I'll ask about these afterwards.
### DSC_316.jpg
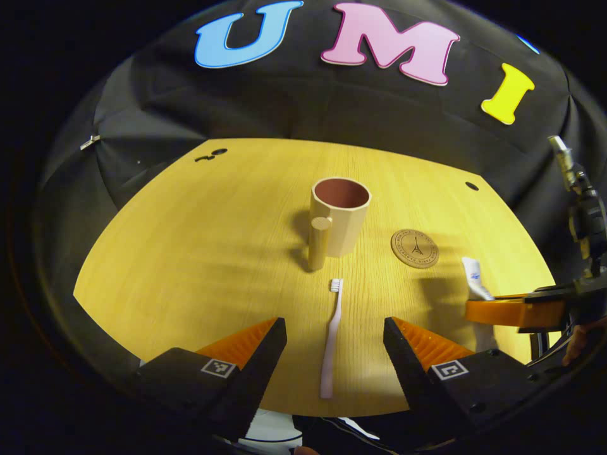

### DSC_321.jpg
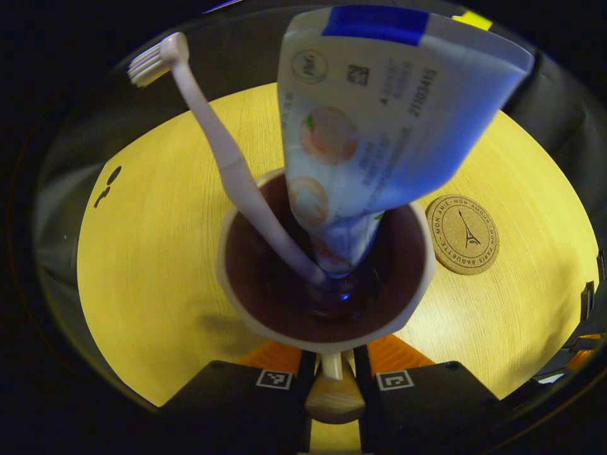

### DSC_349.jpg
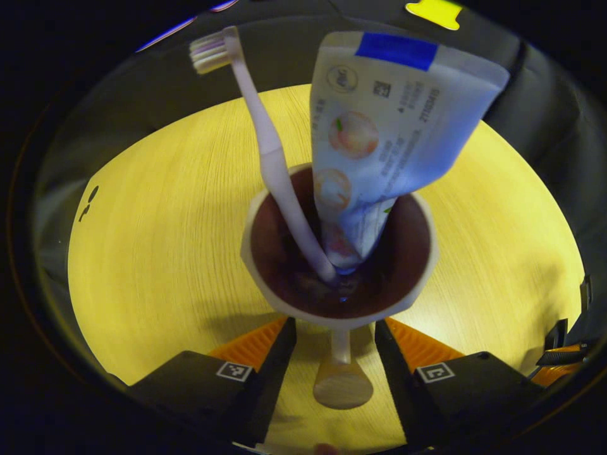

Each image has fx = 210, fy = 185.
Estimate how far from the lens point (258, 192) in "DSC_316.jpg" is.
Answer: ~41.7 cm
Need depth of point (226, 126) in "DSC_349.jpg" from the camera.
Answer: ~30.3 cm
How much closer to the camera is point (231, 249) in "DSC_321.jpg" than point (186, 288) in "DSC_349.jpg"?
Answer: 9.8 cm
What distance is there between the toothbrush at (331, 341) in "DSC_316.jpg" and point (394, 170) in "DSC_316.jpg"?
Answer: ~50.6 cm
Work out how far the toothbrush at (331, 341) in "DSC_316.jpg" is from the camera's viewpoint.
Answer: ~20.4 cm
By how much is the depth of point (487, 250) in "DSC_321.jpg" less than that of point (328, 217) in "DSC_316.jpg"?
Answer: 9.7 cm
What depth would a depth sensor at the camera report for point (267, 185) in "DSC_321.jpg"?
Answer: ~9.8 cm
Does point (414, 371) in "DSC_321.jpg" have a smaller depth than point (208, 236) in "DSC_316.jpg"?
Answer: yes
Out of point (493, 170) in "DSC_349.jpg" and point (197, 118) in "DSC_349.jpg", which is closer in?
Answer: point (493, 170) in "DSC_349.jpg"
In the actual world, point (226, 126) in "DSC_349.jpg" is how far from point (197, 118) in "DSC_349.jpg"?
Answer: ~12.8 cm
